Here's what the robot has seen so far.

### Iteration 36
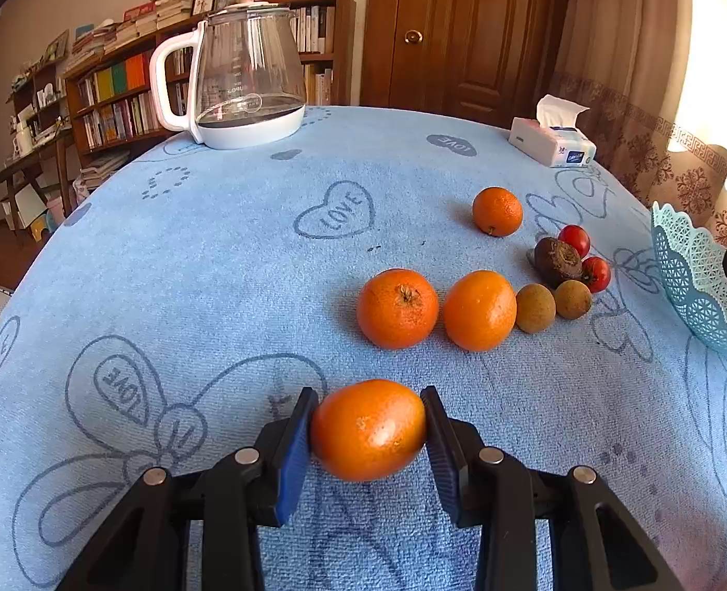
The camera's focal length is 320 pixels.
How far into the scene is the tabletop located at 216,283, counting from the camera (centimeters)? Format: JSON {"result_cm": 17.9}
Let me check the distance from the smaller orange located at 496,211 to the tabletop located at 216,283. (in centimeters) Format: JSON {"result_cm": 19.8}

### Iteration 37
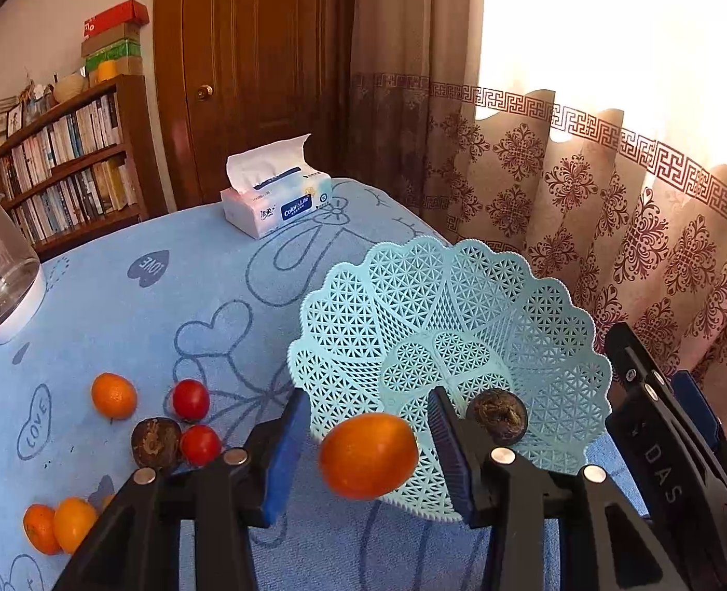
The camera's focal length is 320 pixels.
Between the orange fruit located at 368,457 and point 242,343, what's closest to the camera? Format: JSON {"result": "orange fruit located at 368,457"}
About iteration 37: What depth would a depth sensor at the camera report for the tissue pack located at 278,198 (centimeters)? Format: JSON {"result_cm": 36.7}
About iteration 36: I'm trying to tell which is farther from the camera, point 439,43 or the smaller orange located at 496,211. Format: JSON {"result": "point 439,43"}
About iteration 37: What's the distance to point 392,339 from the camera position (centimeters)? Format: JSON {"result_cm": 25.6}
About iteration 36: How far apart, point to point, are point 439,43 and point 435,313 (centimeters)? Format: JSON {"result_cm": 138.6}
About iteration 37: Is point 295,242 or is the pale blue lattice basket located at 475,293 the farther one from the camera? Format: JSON {"result": "point 295,242"}
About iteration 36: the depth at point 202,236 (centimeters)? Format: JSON {"result_cm": 20.9}
